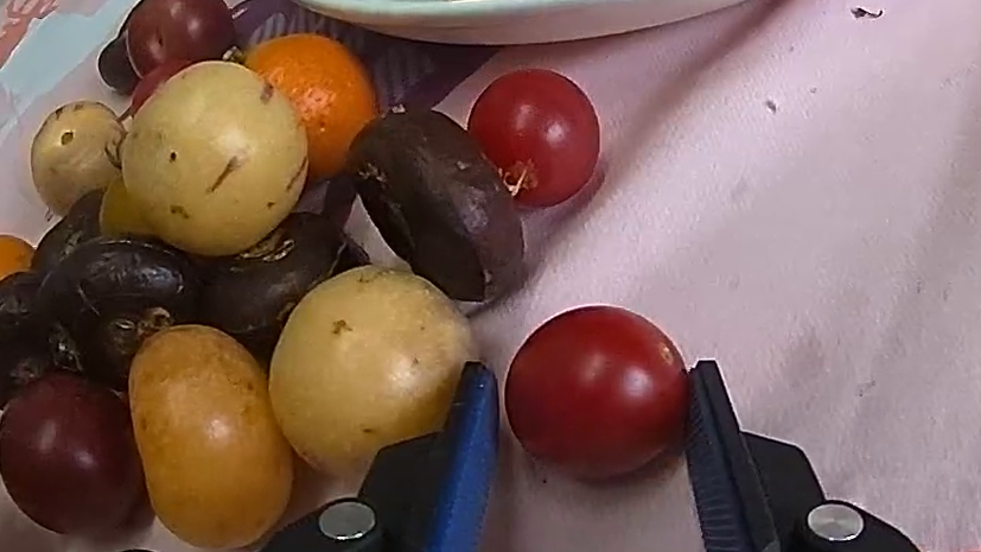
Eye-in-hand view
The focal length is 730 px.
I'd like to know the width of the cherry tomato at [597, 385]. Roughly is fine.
approx. 3 centimetres
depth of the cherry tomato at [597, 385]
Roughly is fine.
approx. 11 centimetres
